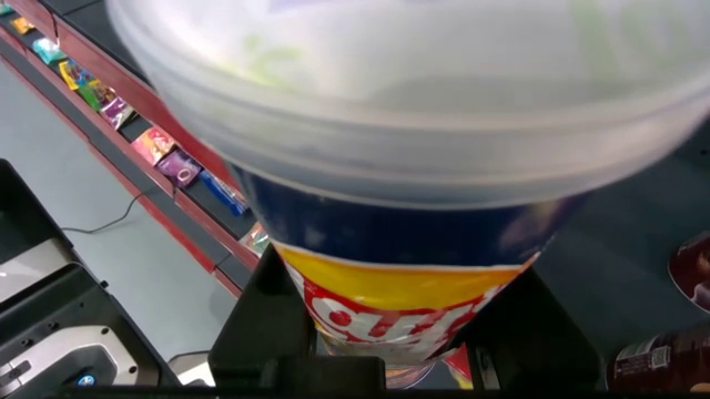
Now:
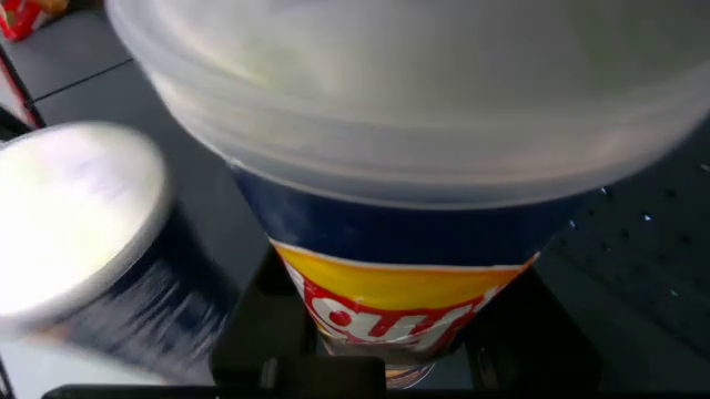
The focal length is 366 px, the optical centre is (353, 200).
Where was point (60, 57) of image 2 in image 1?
out of view
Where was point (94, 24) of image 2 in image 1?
out of view
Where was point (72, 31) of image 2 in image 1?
out of view
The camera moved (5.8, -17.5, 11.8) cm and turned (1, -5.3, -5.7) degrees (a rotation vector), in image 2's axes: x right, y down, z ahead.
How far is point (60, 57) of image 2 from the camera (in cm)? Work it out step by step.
In image 1: out of view, so can't triangulate
Depth ≈ 51.4 cm
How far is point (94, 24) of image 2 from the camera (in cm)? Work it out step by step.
In image 1: out of view, so can't triangulate
Depth ≈ 56.7 cm
